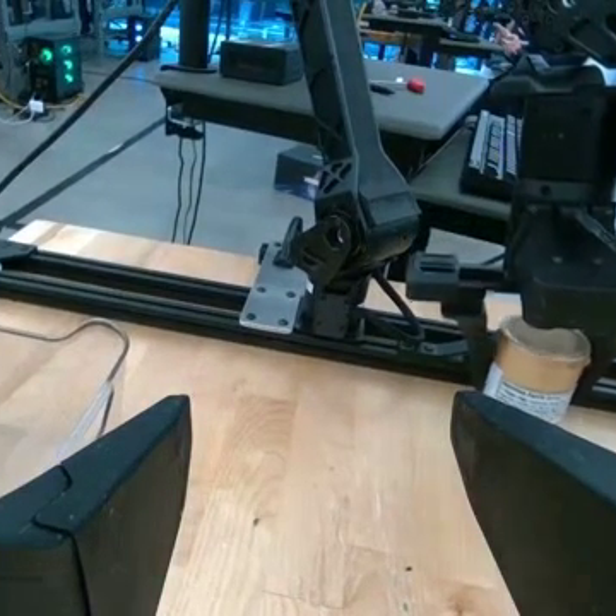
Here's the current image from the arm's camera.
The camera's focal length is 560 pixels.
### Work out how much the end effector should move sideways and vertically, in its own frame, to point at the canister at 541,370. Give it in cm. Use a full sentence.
To center the canister at 541,370 on the tool axis, the gripper moves 17.1 cm right and 10.4 cm down.

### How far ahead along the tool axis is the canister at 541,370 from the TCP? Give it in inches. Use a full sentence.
The fingertips would draw even with the canister at 541,370 after a forward move of 9.2 in.

